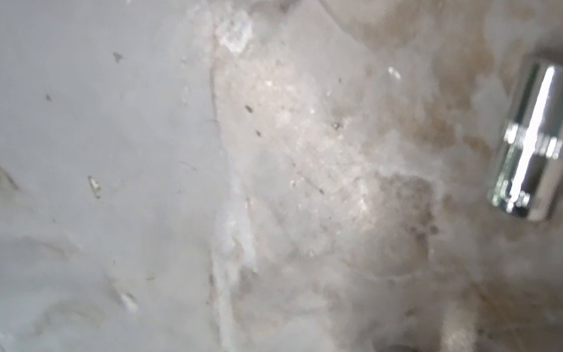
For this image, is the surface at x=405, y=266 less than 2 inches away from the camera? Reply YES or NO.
NO
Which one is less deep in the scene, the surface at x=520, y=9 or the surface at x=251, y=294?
Checking the surface at x=520, y=9 against the surface at x=251, y=294, the one with less depth is the surface at x=520, y=9.
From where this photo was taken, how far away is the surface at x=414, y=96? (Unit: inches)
The distance from the camera to the surface at x=414, y=96 is 3.4 inches.
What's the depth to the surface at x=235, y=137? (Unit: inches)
Relative to the camera, the surface at x=235, y=137 sits at a depth of 4.2 inches.
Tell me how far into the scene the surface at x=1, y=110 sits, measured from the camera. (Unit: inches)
Relative to the camera, the surface at x=1, y=110 sits at a depth of 5.2 inches.
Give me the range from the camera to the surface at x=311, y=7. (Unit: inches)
From the viewpoint of this photo, the surface at x=311, y=7 is 3.5 inches away.
